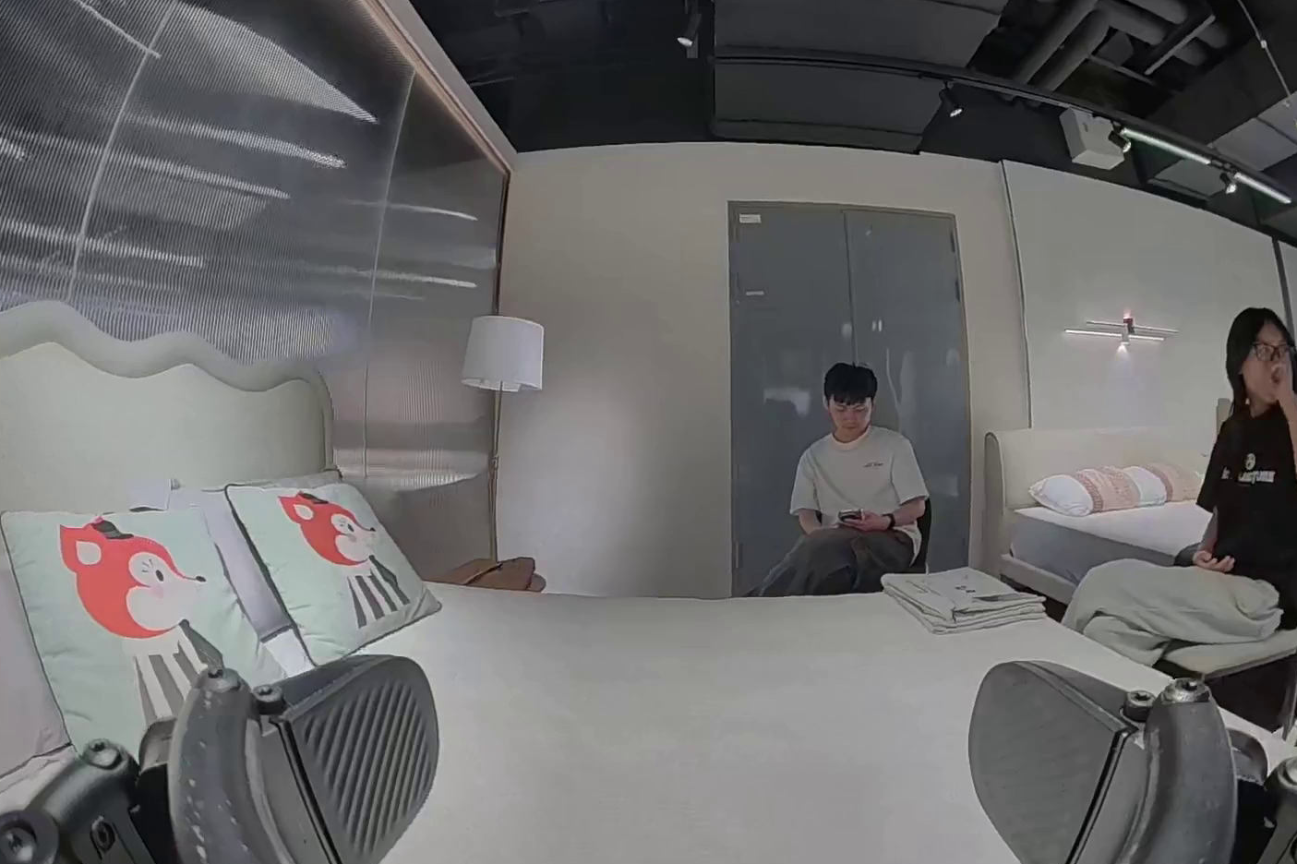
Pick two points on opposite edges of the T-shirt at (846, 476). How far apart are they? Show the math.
Real size ≈ 49.3 cm
Edge pixels: (792, 489), (915, 461)
Size in the image = √((915 - 792)² + (489 - 461)²) = 126 px
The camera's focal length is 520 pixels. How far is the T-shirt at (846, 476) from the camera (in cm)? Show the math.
Depth = focal length · real size / size in the image = 520 · 49.3 / 126 = 203.5 cm
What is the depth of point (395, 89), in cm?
164.6
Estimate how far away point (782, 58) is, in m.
2.170
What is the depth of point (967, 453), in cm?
290.0
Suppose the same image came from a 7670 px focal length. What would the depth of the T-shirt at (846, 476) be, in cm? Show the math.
Depth = focal length · real size / size in the image = 7670 · 49.3 / 126 = 3001.0 cm
